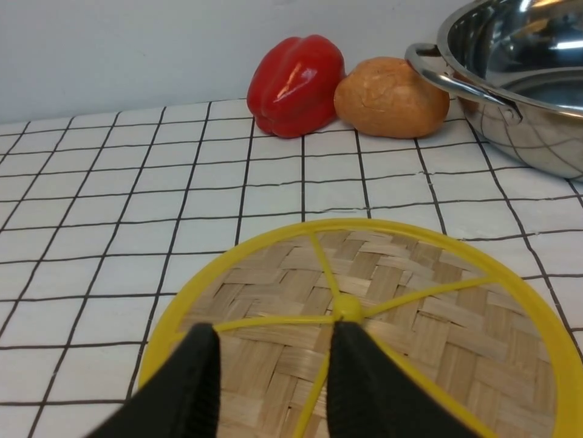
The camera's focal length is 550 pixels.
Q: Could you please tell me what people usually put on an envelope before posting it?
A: A postage stamp
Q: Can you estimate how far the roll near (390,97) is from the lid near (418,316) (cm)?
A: Approx. 20.4cm
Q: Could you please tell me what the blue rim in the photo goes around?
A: The rim is actually yellow, and it goes around a round woven piece.
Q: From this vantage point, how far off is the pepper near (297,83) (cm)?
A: Approx. 44.4cm
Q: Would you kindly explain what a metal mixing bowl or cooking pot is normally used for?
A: It is normally used for holding, mixing or cooking food.
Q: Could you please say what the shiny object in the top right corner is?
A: A metal bowl or pot with a handle
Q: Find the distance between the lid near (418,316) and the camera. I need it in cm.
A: Approx. 27.3cm
